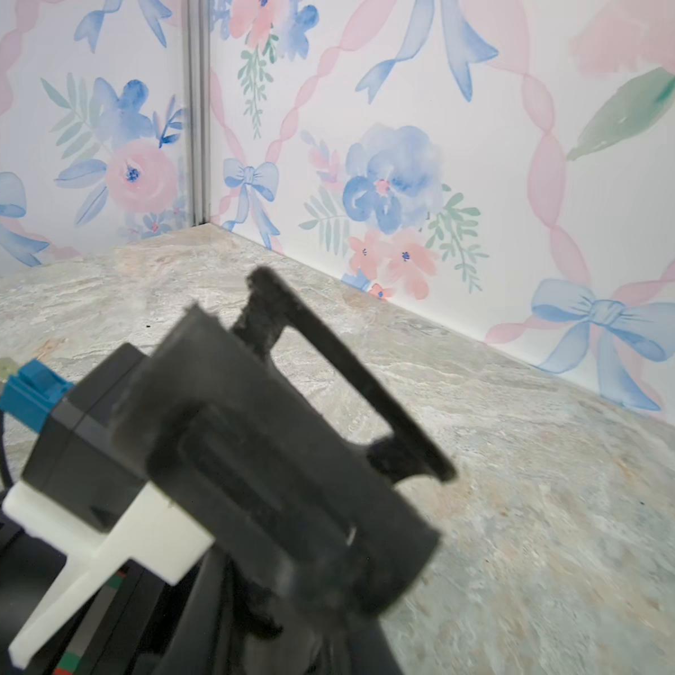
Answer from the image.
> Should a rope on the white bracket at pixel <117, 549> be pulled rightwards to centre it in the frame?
yes
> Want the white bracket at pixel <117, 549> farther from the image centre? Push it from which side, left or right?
right
